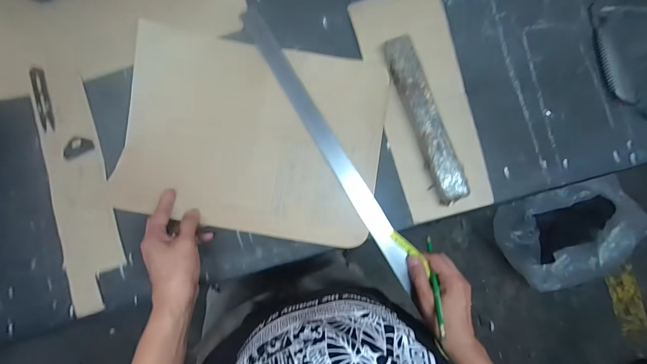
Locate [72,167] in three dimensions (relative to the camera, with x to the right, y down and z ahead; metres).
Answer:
(-0.387, -0.023, 0.488)

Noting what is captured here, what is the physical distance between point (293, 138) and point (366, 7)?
0.252 m

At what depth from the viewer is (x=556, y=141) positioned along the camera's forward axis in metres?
0.497

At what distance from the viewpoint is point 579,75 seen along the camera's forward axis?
50.9 centimetres

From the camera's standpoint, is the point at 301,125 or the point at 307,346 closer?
the point at 307,346

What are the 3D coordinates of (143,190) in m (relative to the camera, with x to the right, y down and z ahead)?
(-0.277, 0.013, 0.487)

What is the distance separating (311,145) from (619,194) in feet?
3.970

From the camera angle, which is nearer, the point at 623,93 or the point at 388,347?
the point at 388,347

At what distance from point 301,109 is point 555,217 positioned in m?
1.128

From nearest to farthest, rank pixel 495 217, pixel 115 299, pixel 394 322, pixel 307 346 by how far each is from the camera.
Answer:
1. pixel 307 346
2. pixel 394 322
3. pixel 115 299
4. pixel 495 217

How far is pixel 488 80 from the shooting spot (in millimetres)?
506

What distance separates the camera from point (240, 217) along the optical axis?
0.488m

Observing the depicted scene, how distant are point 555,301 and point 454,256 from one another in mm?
514

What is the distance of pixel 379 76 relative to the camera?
0.494 meters

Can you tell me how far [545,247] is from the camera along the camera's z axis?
1.199 m

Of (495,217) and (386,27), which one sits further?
(495,217)

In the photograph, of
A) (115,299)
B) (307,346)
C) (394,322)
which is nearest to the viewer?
(307,346)

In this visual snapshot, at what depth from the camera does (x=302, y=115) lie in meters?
0.494

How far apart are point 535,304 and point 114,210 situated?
5.526ft

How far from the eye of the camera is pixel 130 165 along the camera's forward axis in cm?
49.0

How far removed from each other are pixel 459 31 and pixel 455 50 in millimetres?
35

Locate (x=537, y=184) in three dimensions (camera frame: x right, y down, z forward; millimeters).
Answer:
(338, 4, 489)

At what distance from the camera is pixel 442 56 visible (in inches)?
19.86
